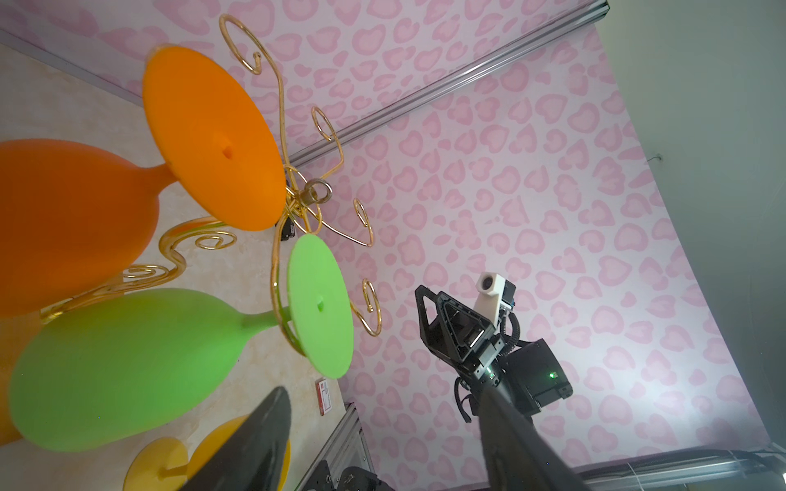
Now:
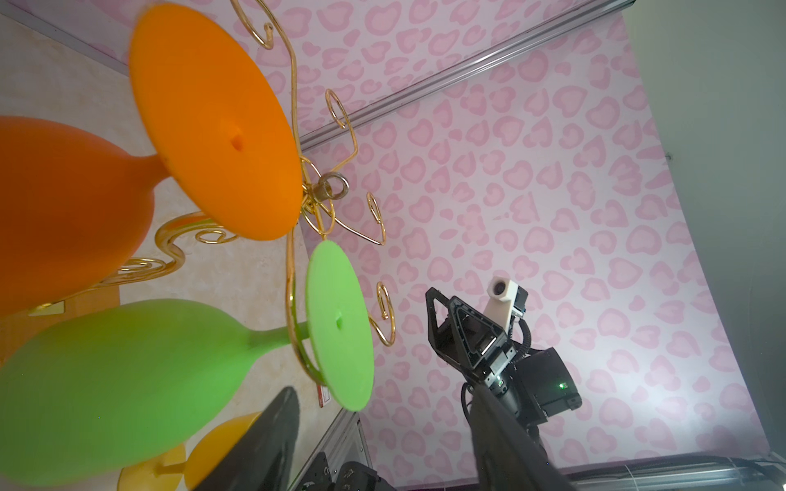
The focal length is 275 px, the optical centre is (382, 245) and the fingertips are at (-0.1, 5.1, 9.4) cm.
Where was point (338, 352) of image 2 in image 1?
[319, 331]
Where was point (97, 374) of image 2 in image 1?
[106, 357]
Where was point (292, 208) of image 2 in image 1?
[276, 204]
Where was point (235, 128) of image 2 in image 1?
[226, 141]
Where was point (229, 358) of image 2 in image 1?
[224, 338]
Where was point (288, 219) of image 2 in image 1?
[272, 214]
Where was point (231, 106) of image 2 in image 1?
[220, 121]
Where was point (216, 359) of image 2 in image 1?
[210, 343]
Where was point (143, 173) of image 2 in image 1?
[150, 181]
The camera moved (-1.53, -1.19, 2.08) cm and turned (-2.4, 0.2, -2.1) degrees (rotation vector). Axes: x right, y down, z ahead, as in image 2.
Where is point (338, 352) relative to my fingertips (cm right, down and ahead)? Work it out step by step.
Match in image 1: (319, 331)
Lens distortion: small
Without the rotation = (319, 331) rotated by (2.4, -0.2, 2.1) degrees = (316, 316)
Disparity in y = 316 − 352 = -36 px
Pixels from centre = 316 − 245 = 71 px
Depth = (focal length × move down − pixels from centre × move ahead) ÷ disparity = (275 × (-1.19) − 71 × 2.08) ÷ (-36) = (-327.25 − 147.68) ÷ (-36) = -474.93 ÷ (-36) = 13.2 cm
Right of the camera ≈ -2.1 cm
Down from the camera ≈ 4.8 cm
From the fingertips = (right, down, depth) − fingertips = (-2.1, 4.8, 13.2) − (-0.1, 5.1, 9.4) = (-2.0, -0.3, 3.8) cm
If I closed now, would that point be between the fingertips? no
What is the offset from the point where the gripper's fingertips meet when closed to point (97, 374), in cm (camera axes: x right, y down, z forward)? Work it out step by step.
Match in image 1: (106, 357)
Lens distortion: small
Without the rotation = (106, 357) rotated by (2.4, -0.2, 2.1) degrees = (105, 334)
Disparity in y = 334 − 374 = -40 px
Pixels from centre = 334 − 245 = 89 px
Depth = (focal length × move down − pixels from centre × move ahead) ÷ disparity = (275 × (-1.19) − 89 × 2.08) ÷ (-40) = (-327.25 − 185.12) ÷ (-40) = -512.37 ÷ (-40) = 12.8 cm
Right of the camera ≈ -13.3 cm
Down from the camera ≈ 5.6 cm
From the fingertips = (right, down, depth) − fingertips = (-13.3, 5.6, 12.8) − (-0.1, 5.1, 9.4) = (-13.2, 0.5, 3.4) cm
If I closed now, would that point be between the fingertips? no
